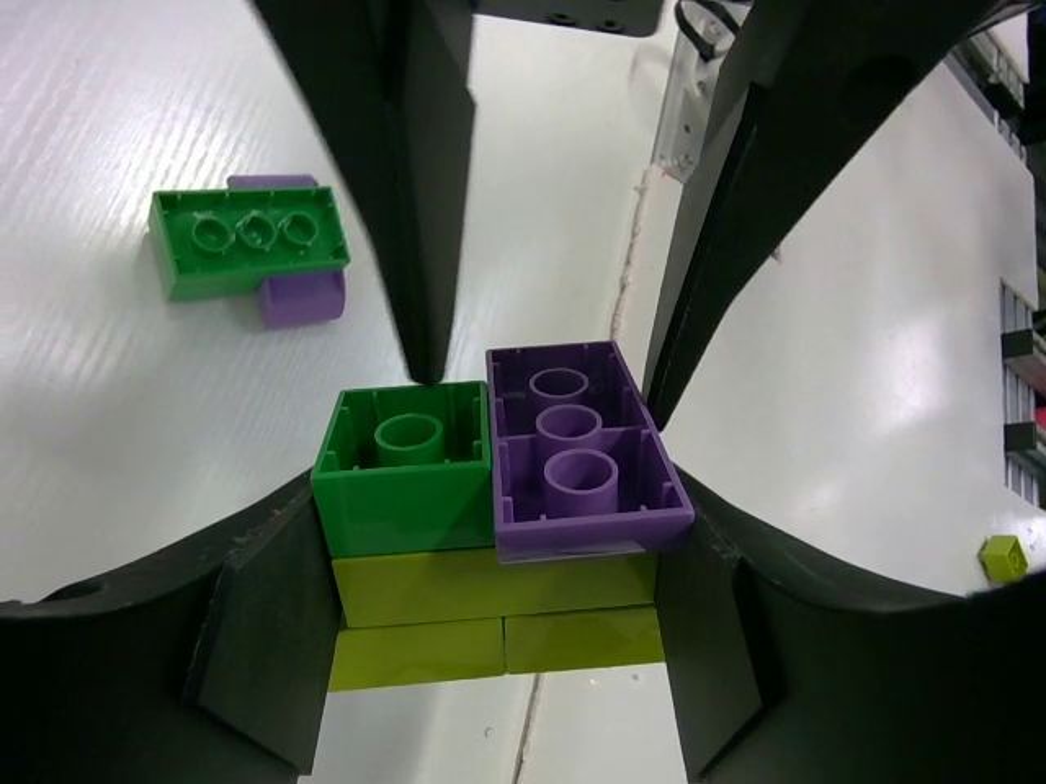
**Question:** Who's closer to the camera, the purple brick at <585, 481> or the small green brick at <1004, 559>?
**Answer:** the purple brick

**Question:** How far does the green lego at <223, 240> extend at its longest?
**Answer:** about 6.5cm

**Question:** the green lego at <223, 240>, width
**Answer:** about 3.6cm

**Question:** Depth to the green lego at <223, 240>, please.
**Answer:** about 23.0cm

